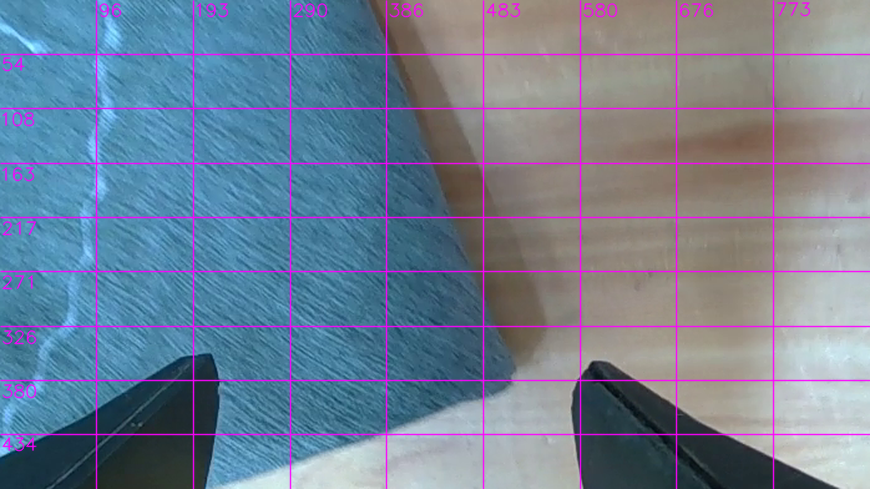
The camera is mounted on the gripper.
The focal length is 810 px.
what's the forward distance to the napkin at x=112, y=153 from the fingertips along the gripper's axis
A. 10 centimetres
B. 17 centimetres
A
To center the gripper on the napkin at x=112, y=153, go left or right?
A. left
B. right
A
